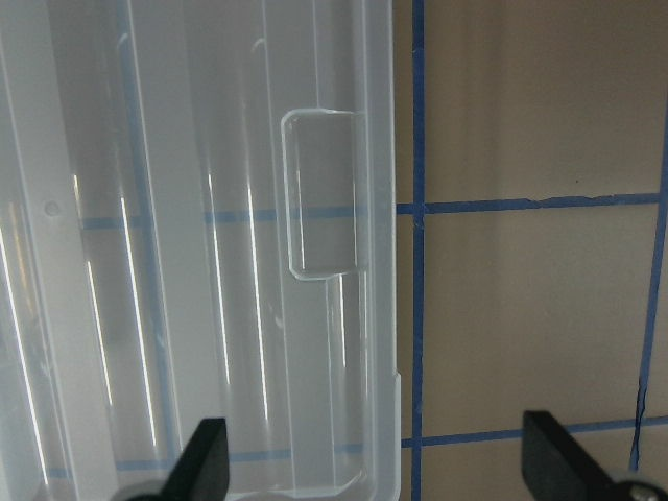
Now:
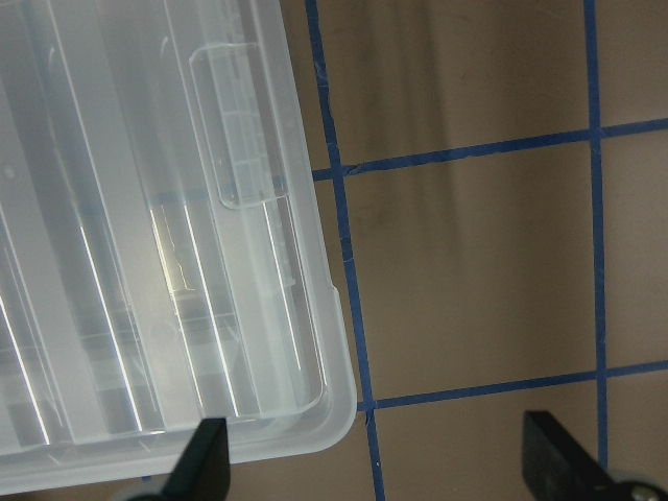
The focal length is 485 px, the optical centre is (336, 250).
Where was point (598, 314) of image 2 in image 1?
[415, 384]
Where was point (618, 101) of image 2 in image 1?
[442, 179]
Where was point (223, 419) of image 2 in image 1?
on the gripper
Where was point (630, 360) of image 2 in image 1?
[445, 430]
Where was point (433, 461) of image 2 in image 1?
out of view
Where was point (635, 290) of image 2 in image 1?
[452, 363]
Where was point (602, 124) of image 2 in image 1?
[426, 200]
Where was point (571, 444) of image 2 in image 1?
on the gripper
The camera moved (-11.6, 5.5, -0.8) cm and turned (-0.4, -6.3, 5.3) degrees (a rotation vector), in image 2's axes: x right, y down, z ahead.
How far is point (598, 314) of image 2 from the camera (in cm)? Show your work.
Match in image 1: (415, 384)
Lens distortion: small
Without the rotation = (415, 384) rotated by (0.4, 6.3, -5.3) degrees = (483, 373)
Disparity in x = 483 - 598 = -115 px
Pixels from centre = 483 - 336 = 147 px
Depth = (focal length * move right - pixels from centre * move ahead) / disparity = (485 * (-11.6) - 147 * (-0.8)) / (-115) = (-5626 - (-117.6)) / (-115) = -5508.4 / (-115) = 47.9 cm
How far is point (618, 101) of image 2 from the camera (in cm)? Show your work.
Match in image 1: (442, 179)
Lens distortion: small
Without the rotation = (442, 179) rotated by (0.4, 6.3, -5.3) degrees = (492, 161)
Disparity in x = 492 - 618 = -126 px
Pixels from centre = 492 - 336 = 156 px
Depth = (focal length * move right - pixels from centre * move ahead) / disparity = (485 * (-11.6) - 156 * (-0.8)) / (-126) = (-5626 - (-124.8)) / (-126) = -5501.2 / (-126) = 43.7 cm
